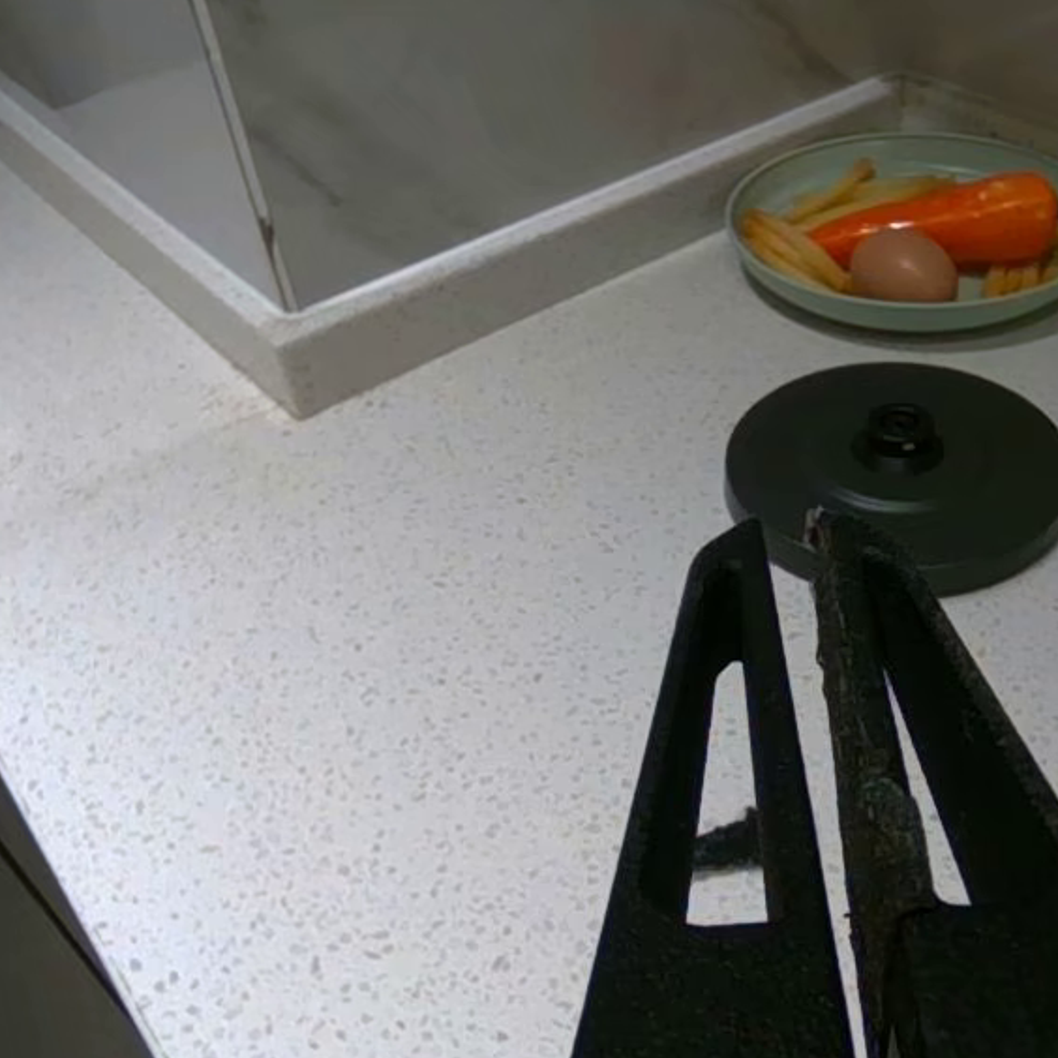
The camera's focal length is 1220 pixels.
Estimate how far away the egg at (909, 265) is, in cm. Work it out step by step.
Physical span ≈ 4.7 cm
Edges: (852, 265), (953, 265)
Apparent span = 953 − 852 = 101 px
Depth = focal length × physical span ÷ apparent span = 1220 × 4.7 ÷ 101 = 56.8 cm
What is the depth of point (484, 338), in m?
0.60
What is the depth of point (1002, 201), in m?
0.58
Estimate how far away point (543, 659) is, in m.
0.44
